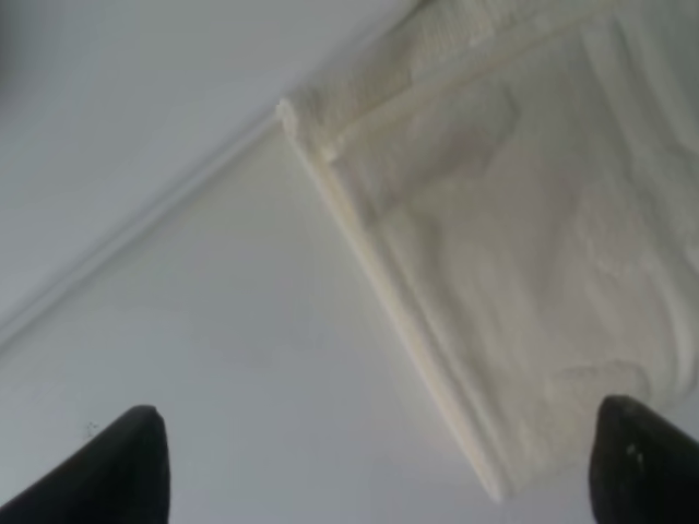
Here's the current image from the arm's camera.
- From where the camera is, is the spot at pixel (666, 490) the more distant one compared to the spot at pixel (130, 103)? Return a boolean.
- false
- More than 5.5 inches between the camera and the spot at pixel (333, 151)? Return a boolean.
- true
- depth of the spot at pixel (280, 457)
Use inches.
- 7.5 inches
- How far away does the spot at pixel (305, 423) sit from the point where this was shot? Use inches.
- 7.5 inches
